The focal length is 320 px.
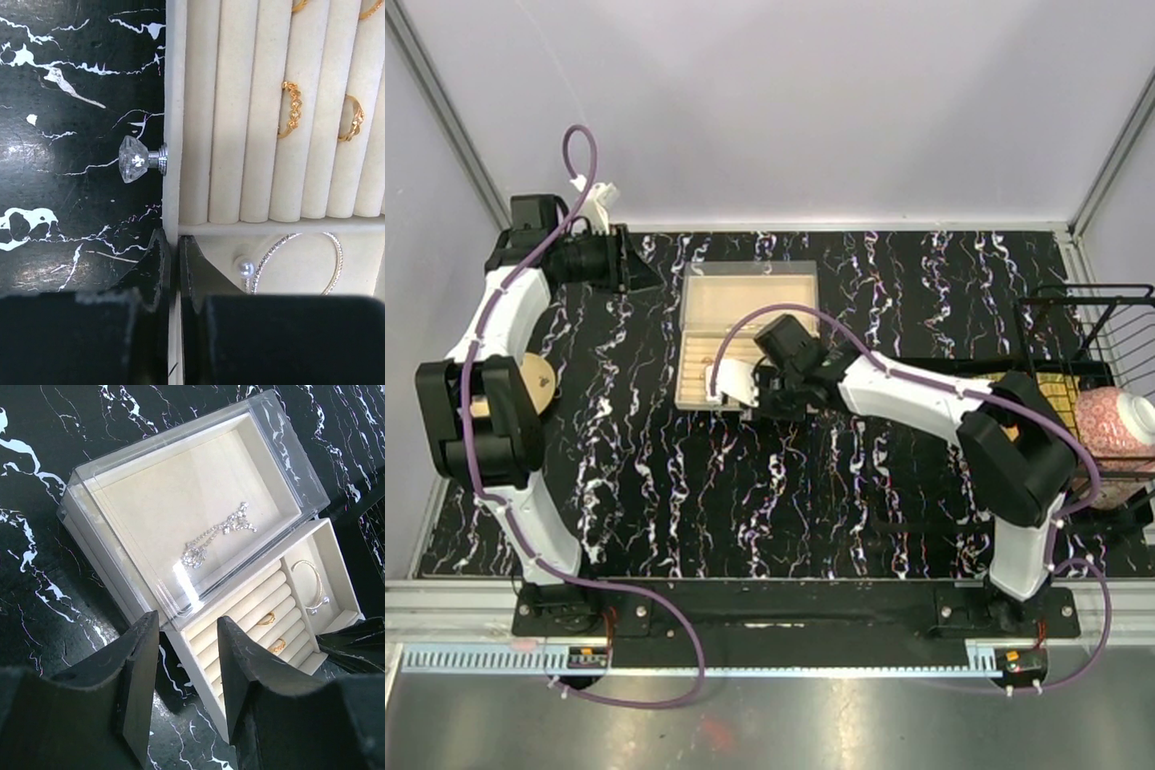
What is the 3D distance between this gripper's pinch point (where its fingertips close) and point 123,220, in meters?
0.061

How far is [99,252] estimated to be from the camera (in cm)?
19.9

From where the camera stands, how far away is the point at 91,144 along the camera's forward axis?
179 mm

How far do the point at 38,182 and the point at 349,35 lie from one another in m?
0.170

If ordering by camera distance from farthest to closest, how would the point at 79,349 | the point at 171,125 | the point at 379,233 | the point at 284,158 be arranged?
1. the point at 379,233
2. the point at 284,158
3. the point at 171,125
4. the point at 79,349

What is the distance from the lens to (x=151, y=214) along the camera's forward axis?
0.667ft

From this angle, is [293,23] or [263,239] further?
[263,239]

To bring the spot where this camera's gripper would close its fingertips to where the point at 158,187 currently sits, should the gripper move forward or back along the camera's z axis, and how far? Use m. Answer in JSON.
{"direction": "forward", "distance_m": 0.051}

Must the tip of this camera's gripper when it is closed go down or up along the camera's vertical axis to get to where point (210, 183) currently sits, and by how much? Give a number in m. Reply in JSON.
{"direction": "up", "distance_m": 0.025}

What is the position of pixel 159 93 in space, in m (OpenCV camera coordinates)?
(-0.019, -0.058, 0.185)

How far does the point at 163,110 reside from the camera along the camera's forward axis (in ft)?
0.617

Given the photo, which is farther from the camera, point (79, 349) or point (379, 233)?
point (379, 233)

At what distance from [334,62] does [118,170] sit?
12.5cm

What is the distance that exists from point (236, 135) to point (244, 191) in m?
0.026

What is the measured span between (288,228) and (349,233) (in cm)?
4.6

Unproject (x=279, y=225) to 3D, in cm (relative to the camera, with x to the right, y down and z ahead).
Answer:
(4.0, 1.5, 14.8)

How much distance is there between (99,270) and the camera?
7.94 inches

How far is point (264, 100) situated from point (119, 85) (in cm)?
8.5

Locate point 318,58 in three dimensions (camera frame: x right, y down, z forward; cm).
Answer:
(5.3, -5.7, 13.5)

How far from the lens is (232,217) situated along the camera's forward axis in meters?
0.145

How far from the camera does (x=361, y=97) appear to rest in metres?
0.145

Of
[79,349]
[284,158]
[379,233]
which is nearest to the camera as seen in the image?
[79,349]

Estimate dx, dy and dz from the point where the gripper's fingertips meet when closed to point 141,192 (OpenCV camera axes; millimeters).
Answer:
(-24, -21, 49)

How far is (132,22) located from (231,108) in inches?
3.27

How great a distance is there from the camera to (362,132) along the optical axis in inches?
5.80

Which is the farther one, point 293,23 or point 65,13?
point 65,13

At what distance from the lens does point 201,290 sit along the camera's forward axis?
0.079m
